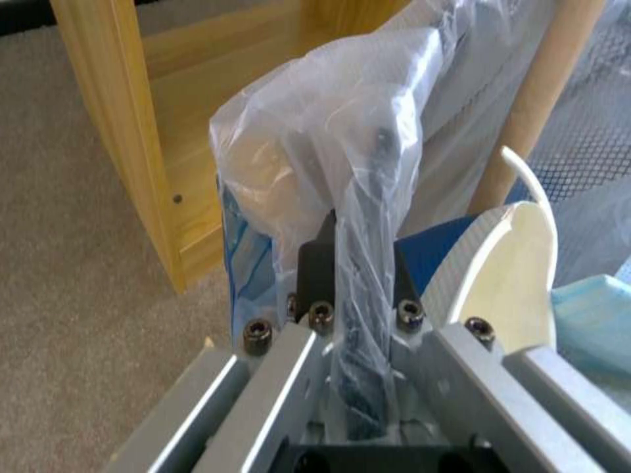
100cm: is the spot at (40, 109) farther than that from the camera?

nope

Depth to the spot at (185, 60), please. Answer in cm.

65.3cm

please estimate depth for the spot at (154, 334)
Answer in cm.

49.6cm

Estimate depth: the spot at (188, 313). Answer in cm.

52.1cm

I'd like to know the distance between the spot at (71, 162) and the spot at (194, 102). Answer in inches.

9.6in

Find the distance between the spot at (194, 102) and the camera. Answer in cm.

61.1cm

